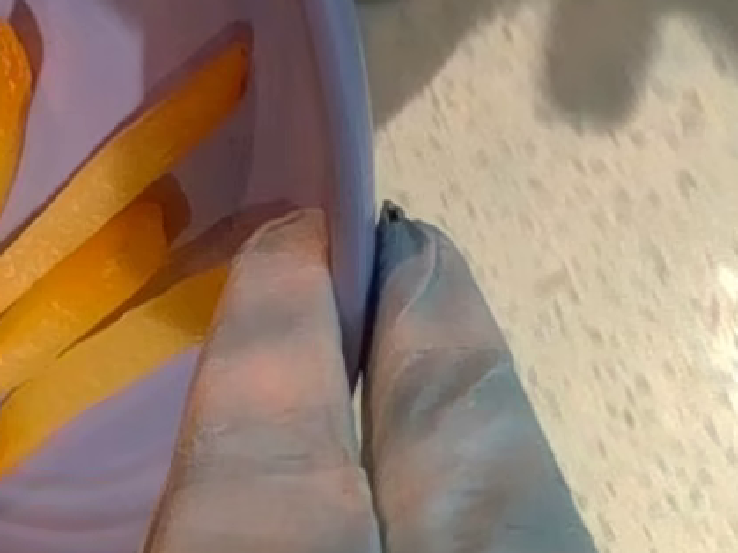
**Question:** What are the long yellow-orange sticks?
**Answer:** They look like french fries.

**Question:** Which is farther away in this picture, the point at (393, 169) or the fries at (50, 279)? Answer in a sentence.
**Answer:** As for the point at (393, 169) and the fries at (50, 279), the farther away is the point at (393, 169).

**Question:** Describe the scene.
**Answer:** Two pale, fabric-like gripper fingers pinch the rim of a smooth purple dish. Several yellow-orange sticks lie in the dish. To the right is a cream surface with grey-brown speckles and some shadows.

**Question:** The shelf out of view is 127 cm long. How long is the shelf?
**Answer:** The shelf is 127 cm long.

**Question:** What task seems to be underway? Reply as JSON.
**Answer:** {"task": "gripping the rim of a purple dish holding yellow-orange sticks"}

